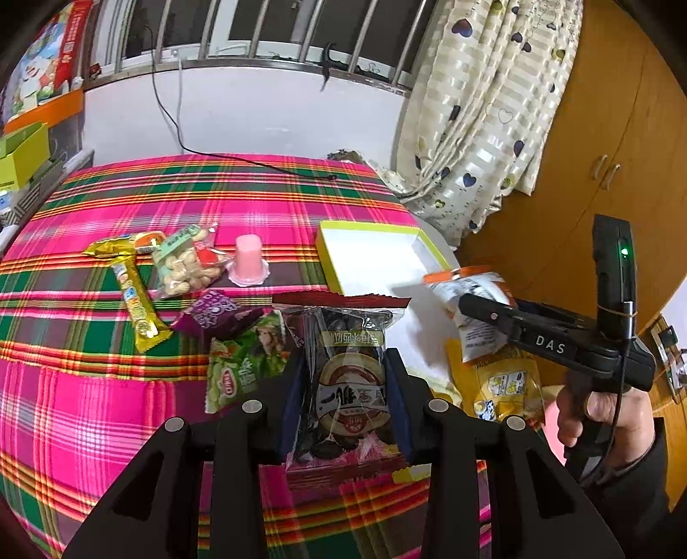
Input: What is the distance between the camera and the pink jelly cup at pixel (248, 257), in metres? Answer in a sentence.
Output: The camera sees the pink jelly cup at pixel (248, 257) at a depth of 0.244 m.
Input: What is the distance between the camera and the peanut bag at pixel (188, 262), in metres? Answer in a sentence.
Output: The camera sees the peanut bag at pixel (188, 262) at a depth of 0.207 m.
Input: What is the distance between the camera and the green packet at pixel (244, 366), in metres? Answer in a sentence.
Output: The camera sees the green packet at pixel (244, 366) at a depth of 0.167 m.
Input: What is the distance between the camera and the box at pixel (369, 257), in metres? Answer in a sentence.
Output: The camera sees the box at pixel (369, 257) at a depth of 0.330 m.
